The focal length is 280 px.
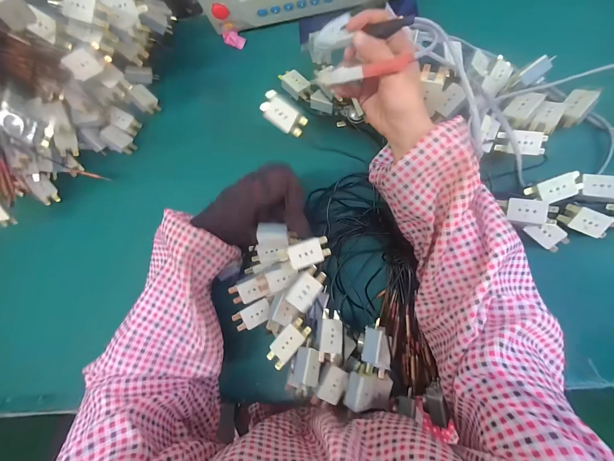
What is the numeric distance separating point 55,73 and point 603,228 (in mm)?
728

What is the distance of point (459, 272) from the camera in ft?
0.958

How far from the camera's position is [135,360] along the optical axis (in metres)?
0.310

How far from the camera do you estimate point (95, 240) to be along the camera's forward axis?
1.878ft

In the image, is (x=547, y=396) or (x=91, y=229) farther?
(x=91, y=229)

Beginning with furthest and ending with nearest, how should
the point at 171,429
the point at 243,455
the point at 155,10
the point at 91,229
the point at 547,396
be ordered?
the point at 91,229 > the point at 155,10 > the point at 171,429 > the point at 243,455 > the point at 547,396

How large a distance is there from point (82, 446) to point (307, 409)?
0.760ft

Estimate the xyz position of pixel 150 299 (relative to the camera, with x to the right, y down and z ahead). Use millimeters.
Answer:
(-186, 82, 331)

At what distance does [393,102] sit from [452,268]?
0.600 ft

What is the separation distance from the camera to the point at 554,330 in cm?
26.1

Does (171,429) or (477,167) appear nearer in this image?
(477,167)

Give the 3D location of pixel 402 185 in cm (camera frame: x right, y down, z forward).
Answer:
(9.5, -4.4, 27.6)

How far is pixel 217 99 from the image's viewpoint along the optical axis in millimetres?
512

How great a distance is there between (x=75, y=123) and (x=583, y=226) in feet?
2.299

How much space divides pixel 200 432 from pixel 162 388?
98 mm

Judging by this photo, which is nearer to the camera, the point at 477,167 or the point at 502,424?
the point at 502,424

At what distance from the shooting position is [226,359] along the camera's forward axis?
625mm

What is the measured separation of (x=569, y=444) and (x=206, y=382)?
1.249ft

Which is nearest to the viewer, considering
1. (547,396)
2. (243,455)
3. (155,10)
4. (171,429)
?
(547,396)

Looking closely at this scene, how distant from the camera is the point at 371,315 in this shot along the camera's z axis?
37.5 cm

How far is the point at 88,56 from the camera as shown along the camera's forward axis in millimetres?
323

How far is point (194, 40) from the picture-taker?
462mm

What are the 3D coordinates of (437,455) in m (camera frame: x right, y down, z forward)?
(0.101, 0.175, 0.217)
